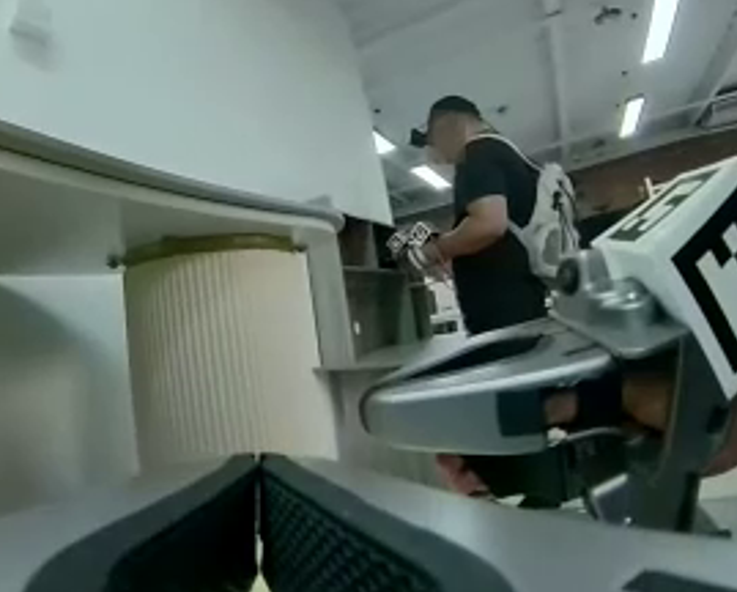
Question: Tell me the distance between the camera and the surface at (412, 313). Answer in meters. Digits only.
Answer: 2.025

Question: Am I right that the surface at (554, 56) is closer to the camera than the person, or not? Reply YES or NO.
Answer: NO

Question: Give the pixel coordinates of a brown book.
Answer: brown book not visible

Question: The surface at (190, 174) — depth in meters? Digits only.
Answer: 1.023

